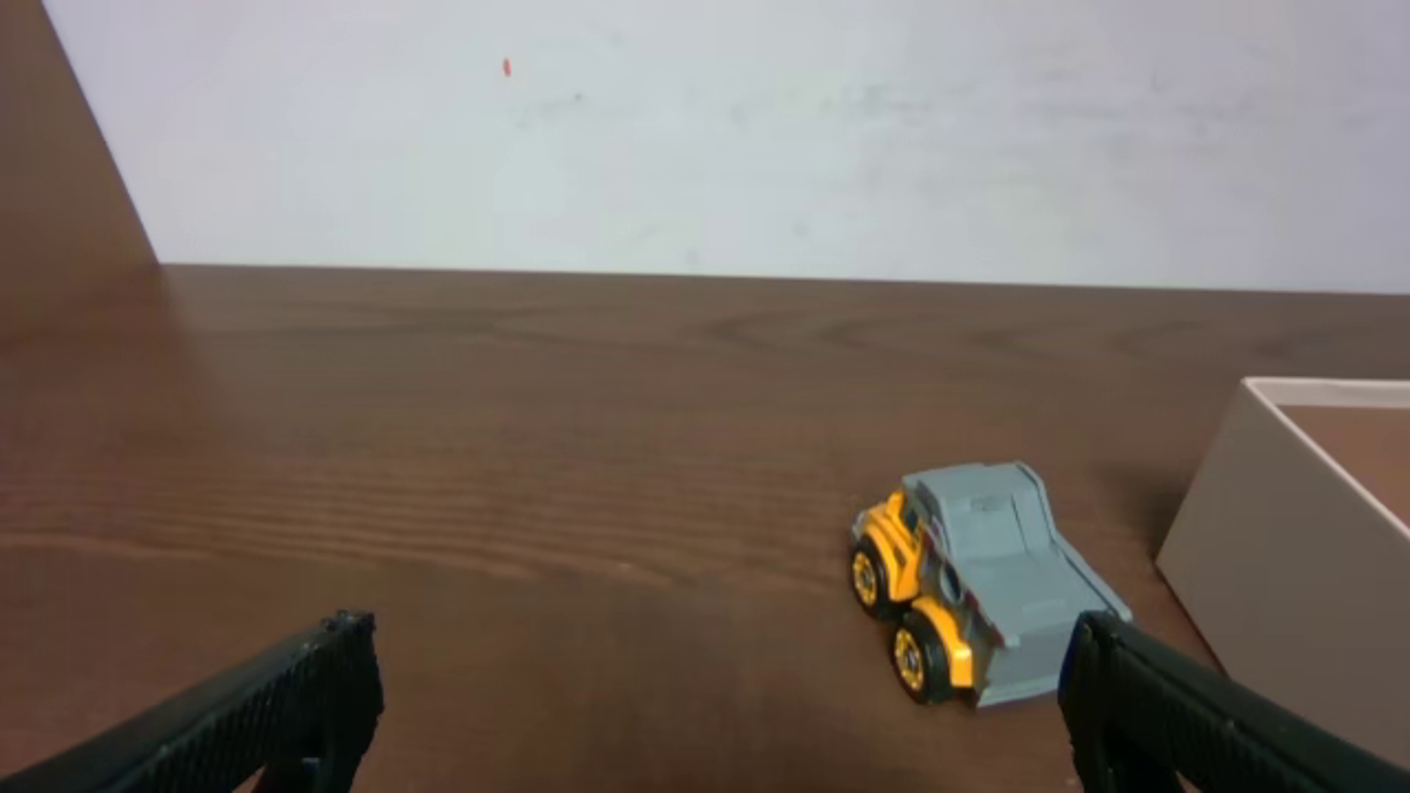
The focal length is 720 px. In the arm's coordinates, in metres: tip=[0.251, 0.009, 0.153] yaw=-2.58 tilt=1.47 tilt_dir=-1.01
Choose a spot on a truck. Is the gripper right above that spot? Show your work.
Truck: pixel (981, 587)
Where the gripper would land: below the picture
Offset right in the picture ≈ 0.094 m
Offset up in the picture ≈ 0.108 m
Picture right, in the arm's axes = (cos(yaw), sin(yaw)) = (cos(-2.58), sin(-2.58)) = (-0.846, -0.533)
Picture up, in the arm's axes = (-sin(yaw), cos(yaw)) = (0.533, -0.846)
Move = offset right × picture right + offset up × picture up = 0.094 × (-0.846, -0.533) + 0.108 × (0.533, -0.846) = (-0.022, -0.141) m
Target = tip + move = (0.251, 0.009) + (-0.022, -0.141) = (0.229, -0.132) m
Distance to move = √((-0.022)² + (-0.141)²) = 0.143 m
Lined up (within 0.02 m)? 0.143 ≥ 0.02, so no
